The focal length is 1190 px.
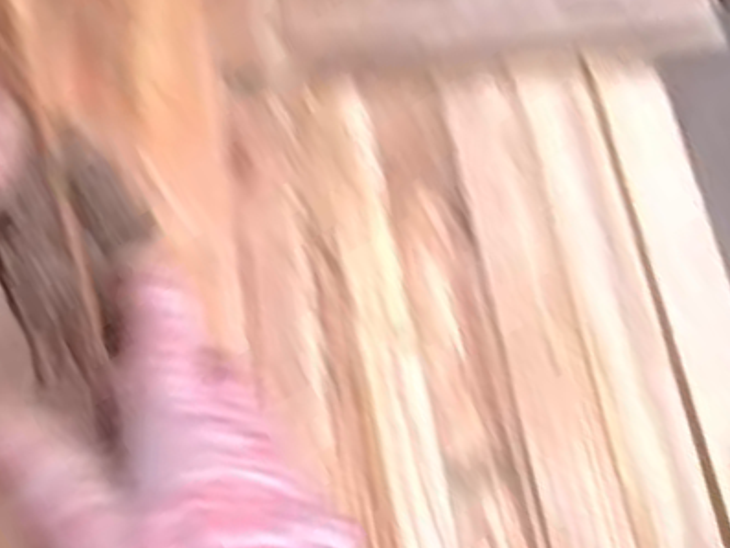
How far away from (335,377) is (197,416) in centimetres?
14.7

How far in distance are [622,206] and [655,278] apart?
4.3 centimetres

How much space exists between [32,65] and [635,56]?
355mm

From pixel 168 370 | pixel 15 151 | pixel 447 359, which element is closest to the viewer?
pixel 168 370

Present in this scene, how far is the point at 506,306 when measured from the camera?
62.7 centimetres

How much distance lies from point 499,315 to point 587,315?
4.7 centimetres

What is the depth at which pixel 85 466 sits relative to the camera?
357 mm

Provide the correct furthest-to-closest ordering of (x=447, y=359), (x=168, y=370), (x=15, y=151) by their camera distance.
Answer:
(x=447, y=359)
(x=15, y=151)
(x=168, y=370)

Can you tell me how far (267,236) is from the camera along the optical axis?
1.725ft

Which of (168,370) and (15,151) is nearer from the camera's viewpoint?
(168,370)

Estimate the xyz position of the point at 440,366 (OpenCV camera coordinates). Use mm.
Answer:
(38, 47, 607)

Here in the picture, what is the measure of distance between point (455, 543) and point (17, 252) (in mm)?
252

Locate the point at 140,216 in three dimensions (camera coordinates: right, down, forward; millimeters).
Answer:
(-86, -22, 450)

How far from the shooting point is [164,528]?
0.34 m

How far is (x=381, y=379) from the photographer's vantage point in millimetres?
582

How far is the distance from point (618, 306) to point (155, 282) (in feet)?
1.03

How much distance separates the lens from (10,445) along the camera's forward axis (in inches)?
14.07

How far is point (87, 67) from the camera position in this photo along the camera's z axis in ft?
1.91

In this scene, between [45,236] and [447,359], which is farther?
[447,359]

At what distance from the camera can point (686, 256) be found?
0.66 meters

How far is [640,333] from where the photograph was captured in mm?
630

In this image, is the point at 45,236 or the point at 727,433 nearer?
the point at 45,236

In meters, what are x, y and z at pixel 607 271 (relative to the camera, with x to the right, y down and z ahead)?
(0.128, -0.002, 0.641)
